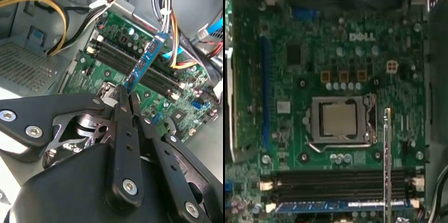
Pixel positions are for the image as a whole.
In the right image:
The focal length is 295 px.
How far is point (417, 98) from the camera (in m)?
0.304
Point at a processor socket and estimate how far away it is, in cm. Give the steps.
Location: (343, 121)
Opposite edges: (304, 121), (375, 118)
Size in the image = √((375 - 304)² + (121 - 118)²) = 71 px
True size ≈ 7.2 cm
Distance from the camera = focal length × true size / size in the image = 295 × 7.2 / 71 = 29.9 cm
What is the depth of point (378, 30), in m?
0.301
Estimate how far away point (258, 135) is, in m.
0.274
